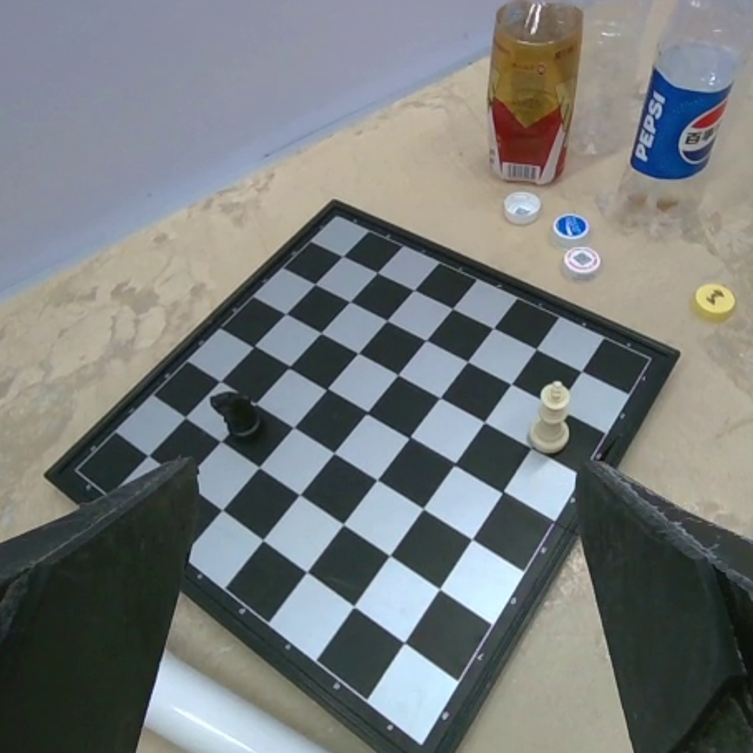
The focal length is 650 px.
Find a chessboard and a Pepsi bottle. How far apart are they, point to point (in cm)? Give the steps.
Chessboard: pixel (385, 538), depth ~ 39.1 cm
Pepsi bottle: pixel (714, 38), depth ~ 41.2 cm
Difference in the image plane ~ 37.9 cm
Depth difference = 41.2 - 39.1 = 2.1 cm
Total distance = sqrt(difference in the image plane**2 + depth difference**2) = sqrt(37.9**2 + 2.1**2) = 38.0 cm
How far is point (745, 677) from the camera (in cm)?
7.3
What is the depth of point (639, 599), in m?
0.107
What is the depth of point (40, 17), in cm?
47.4
